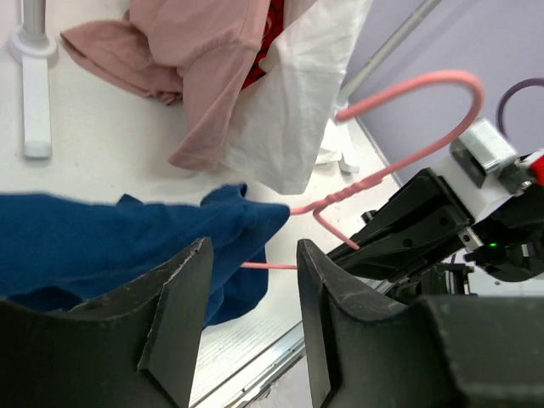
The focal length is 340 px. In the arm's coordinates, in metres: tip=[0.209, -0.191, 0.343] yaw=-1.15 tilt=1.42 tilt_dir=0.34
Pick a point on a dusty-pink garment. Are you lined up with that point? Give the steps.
Dusty-pink garment: at (205, 42)
Going straight down, the gripper lands at: (128, 335)
Offset right in the picture ≈ -0.008 m, after correcting for the viewing angle (in raw pixels, the point is right of the landing spot)
Offset up in the picture ≈ 0.301 m
Picture right, in the arm's axes = (cos(yaw), sin(yaw)) = (cos(-1.15), sin(-1.15)) = (0.408, -0.913)
Picture up, in the arm's axes = (-sin(yaw), cos(yaw)) = (0.913, 0.408)
Move = offset right · picture right + offset up · picture up = -0.008 · (0.408, -0.913) + 0.301 · (0.913, 0.408) = (0.272, 0.130) m
Goal = tip + move = (0.209, -0.191) + (0.272, 0.130) = (0.481, -0.061) m
Distance to move = √(0.272² + 0.130²) = 0.301 m
Lined up (within 0.02 m)? 0.301 ≥ 0.02, so no
